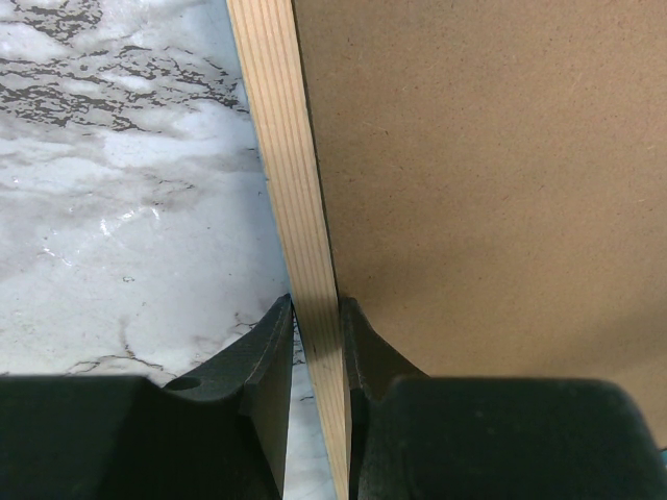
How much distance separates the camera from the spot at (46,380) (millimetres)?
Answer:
Around 35 mm.
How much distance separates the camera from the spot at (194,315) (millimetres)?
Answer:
Around 149 mm.
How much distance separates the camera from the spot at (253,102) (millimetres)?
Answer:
Around 109 mm.
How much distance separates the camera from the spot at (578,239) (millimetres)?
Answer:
Around 162 mm.
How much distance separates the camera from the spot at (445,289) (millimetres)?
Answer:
Around 158 mm.
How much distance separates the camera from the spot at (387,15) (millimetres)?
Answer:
Around 111 mm.
